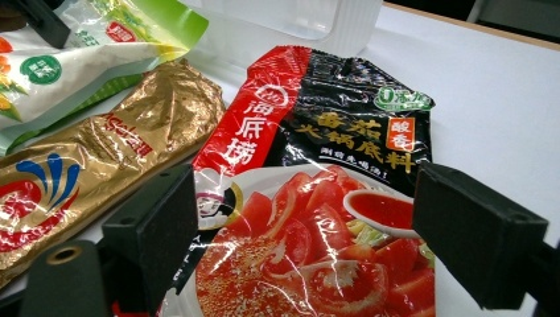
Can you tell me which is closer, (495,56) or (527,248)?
(527,248)

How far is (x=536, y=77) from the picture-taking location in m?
0.285

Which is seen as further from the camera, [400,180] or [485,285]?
[400,180]

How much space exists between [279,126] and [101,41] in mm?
216

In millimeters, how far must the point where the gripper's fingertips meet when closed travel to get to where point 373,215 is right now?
47

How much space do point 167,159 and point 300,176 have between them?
0.315ft

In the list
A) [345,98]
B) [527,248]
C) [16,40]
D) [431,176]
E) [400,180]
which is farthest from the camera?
[16,40]

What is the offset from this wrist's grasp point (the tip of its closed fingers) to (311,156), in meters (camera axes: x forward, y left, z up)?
(0.051, -0.009, 0.008)

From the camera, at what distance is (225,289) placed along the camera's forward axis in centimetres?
11.5

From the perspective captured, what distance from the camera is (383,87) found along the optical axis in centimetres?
21.5

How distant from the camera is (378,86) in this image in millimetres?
217

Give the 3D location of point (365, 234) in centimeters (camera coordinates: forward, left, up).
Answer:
(12.8, -3.8, -3.4)

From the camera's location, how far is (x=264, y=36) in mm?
251

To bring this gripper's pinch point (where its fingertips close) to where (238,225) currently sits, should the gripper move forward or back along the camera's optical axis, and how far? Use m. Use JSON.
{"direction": "forward", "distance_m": 0.028}

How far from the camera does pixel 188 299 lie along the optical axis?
11.2 cm

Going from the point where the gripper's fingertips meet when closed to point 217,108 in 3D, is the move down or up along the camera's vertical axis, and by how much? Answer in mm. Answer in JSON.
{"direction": "up", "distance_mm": 45}

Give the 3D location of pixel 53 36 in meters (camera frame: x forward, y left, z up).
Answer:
(0.244, 0.193, 0.104)

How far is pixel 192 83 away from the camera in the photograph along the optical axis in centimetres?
23.1

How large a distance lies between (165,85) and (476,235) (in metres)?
0.224

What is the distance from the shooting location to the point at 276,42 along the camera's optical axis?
247 mm

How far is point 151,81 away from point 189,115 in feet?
0.185

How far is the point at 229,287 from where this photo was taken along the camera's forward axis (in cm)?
11.6

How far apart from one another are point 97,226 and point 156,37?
0.635ft

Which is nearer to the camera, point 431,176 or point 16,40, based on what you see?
point 431,176

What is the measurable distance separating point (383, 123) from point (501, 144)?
4.03 inches

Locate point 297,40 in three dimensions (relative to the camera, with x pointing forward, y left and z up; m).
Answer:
(0.231, -0.015, 0.095)

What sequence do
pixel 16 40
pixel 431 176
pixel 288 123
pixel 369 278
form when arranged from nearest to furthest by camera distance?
pixel 431 176
pixel 369 278
pixel 288 123
pixel 16 40
